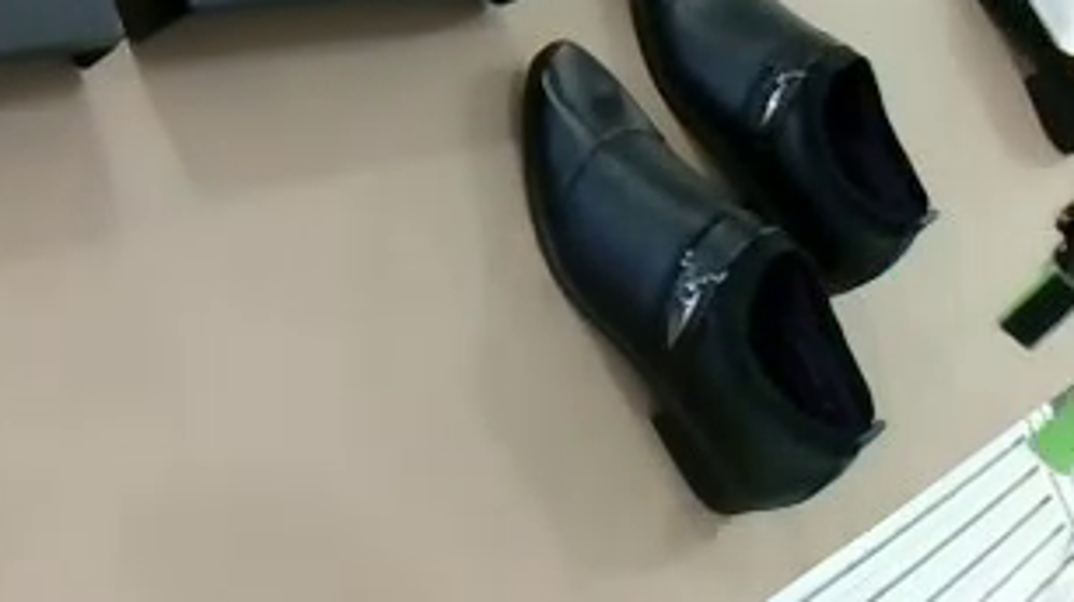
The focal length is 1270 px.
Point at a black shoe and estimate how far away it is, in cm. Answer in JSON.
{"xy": [704, 299], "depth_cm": 60.0}
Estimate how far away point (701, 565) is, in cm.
65.4
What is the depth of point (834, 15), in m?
0.89
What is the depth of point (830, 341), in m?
0.63
